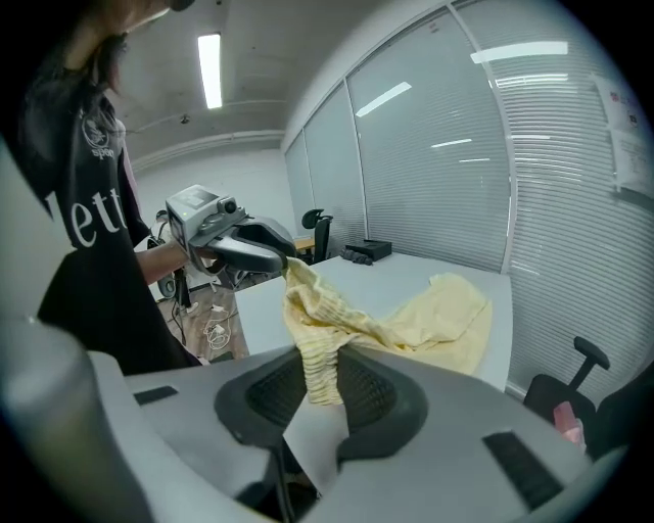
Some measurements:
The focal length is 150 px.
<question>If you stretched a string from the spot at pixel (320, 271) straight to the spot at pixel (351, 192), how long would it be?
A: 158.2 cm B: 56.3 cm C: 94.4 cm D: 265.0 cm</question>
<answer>C</answer>
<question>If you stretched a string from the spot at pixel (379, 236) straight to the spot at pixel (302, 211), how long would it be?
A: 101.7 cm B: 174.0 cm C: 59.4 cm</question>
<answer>B</answer>
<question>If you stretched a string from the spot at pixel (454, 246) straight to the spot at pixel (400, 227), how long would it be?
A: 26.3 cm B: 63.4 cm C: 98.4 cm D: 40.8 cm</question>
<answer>D</answer>
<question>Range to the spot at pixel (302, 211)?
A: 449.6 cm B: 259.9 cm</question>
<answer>B</answer>
